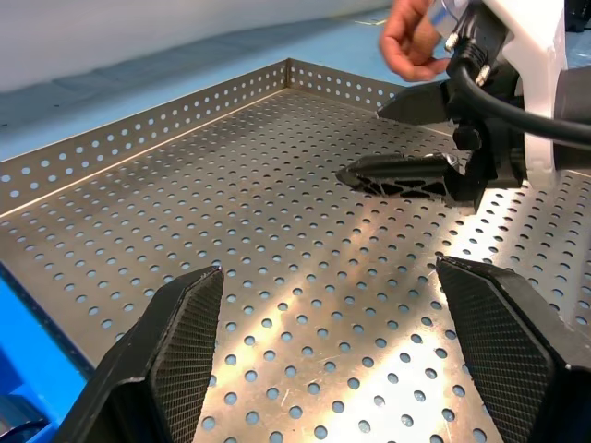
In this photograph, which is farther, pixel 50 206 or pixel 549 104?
pixel 50 206

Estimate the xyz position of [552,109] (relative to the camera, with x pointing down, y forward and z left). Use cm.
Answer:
(-4.9, 15.2, -10.9)

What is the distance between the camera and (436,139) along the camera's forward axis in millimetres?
397

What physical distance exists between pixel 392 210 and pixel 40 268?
0.267 meters

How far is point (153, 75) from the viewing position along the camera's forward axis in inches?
20.56

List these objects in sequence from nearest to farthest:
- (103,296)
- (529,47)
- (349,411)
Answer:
(529,47) < (349,411) < (103,296)

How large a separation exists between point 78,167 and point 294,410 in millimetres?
279

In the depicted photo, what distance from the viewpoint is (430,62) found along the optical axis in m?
0.293

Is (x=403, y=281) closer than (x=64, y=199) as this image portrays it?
Yes

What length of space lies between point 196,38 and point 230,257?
0.527 meters

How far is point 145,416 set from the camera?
0.061 metres

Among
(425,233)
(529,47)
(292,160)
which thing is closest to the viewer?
(529,47)

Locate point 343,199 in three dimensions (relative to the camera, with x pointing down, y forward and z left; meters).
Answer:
(-0.022, 0.315, -0.042)

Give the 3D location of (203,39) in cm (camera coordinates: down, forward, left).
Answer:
(-33.5, 64.6, 16.5)

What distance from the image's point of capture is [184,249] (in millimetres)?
268

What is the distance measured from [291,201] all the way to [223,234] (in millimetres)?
67

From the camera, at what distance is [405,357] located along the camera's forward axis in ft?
0.686

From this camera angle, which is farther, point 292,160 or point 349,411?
point 292,160

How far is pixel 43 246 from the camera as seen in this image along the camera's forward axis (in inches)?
10.43

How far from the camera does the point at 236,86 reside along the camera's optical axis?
426 mm

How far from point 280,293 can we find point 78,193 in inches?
8.24

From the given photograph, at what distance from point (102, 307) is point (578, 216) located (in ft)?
1.202

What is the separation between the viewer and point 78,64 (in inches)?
20.28
